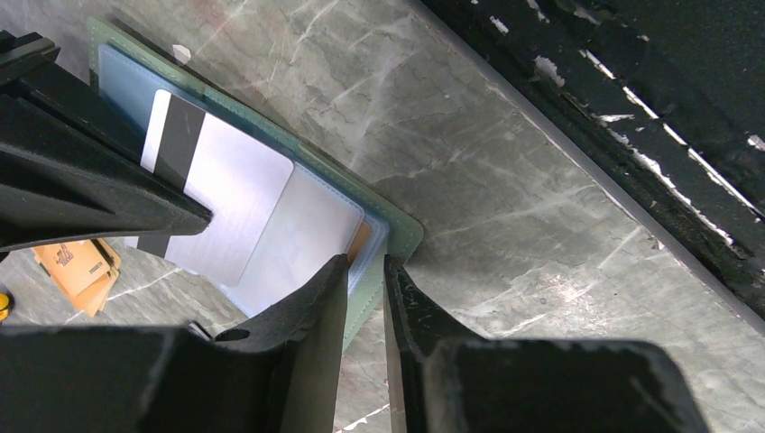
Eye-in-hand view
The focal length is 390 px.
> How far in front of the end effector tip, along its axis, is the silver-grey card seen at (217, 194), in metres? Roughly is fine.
0.03 metres.
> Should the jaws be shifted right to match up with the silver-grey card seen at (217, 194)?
No.
